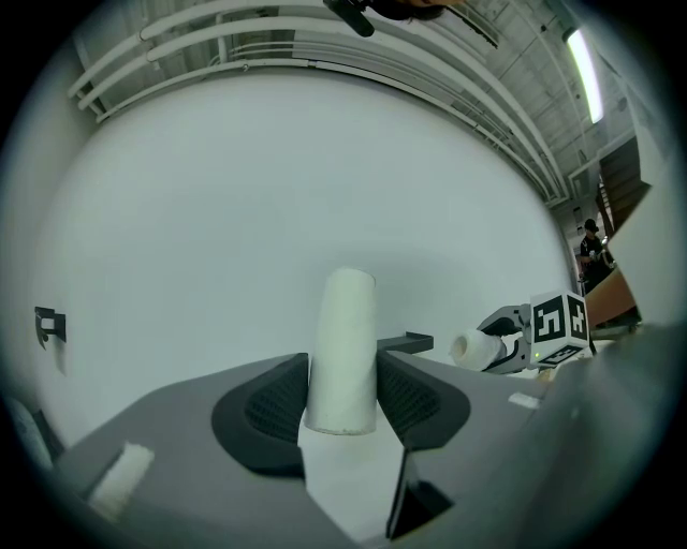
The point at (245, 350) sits 26.0 cm from the camera.
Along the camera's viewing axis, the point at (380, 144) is 49.7 cm out.
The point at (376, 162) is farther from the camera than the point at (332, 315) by 35.8 cm.
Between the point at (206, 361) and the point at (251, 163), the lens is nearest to the point at (206, 361).
